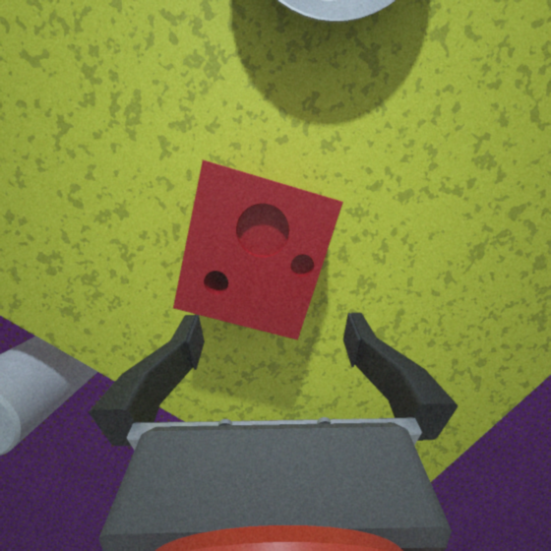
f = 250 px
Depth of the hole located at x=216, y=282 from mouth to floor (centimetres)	3.5
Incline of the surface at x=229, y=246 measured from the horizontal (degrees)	0
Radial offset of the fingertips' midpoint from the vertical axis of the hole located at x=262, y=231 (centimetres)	5.2
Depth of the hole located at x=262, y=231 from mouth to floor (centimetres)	0.8
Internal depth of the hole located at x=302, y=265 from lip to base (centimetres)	0.9
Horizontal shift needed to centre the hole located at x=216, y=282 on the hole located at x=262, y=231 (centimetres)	4.9
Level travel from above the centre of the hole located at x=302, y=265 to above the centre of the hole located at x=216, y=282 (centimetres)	6.2
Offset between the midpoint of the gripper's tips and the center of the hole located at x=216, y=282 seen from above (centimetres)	4.3
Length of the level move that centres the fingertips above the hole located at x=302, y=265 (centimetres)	3.4
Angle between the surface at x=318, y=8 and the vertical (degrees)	53
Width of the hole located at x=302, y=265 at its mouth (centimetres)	1.6
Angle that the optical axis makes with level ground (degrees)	76
